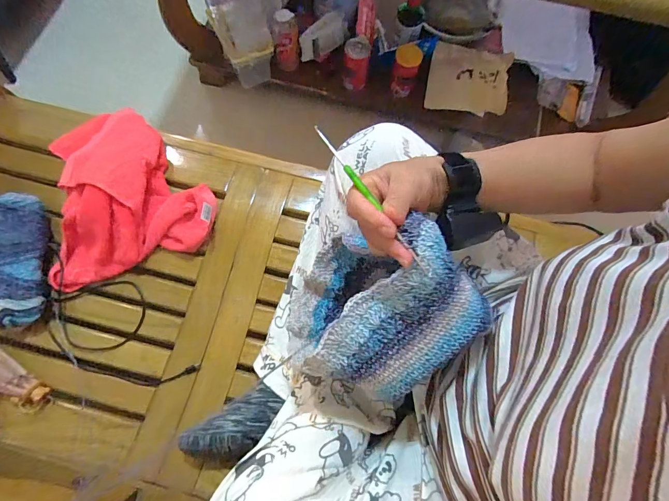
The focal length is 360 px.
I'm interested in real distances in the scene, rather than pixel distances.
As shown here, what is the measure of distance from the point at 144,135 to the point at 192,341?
365mm

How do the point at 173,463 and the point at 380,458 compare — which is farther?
the point at 173,463

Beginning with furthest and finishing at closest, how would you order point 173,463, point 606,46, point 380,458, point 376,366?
1. point 606,46
2. point 173,463
3. point 380,458
4. point 376,366

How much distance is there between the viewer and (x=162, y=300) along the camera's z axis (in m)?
0.59

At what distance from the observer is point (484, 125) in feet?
3.02

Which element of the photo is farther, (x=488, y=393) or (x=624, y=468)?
(x=488, y=393)

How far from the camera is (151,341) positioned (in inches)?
22.59

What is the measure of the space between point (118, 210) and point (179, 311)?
0.18 meters

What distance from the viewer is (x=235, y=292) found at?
0.59 metres

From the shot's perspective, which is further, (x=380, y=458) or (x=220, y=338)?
(x=220, y=338)

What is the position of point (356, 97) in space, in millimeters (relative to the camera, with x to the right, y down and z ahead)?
(59, -408, 950)

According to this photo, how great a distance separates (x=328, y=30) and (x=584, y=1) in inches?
21.86

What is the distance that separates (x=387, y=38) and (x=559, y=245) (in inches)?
28.36

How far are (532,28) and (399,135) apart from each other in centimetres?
78.6

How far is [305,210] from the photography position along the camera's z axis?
2.055ft

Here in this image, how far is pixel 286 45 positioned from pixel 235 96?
0.913 ft

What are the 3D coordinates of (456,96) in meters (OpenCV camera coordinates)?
(0.307, -0.389, 0.895)

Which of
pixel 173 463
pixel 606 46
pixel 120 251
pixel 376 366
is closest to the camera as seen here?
pixel 376 366

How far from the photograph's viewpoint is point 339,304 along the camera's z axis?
0.47m

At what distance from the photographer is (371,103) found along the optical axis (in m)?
0.96

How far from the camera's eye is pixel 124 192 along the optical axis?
554 mm

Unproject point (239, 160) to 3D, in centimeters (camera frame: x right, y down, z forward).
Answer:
(-17.3, -16.4, 64.9)

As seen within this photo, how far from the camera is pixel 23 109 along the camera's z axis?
0.68 meters
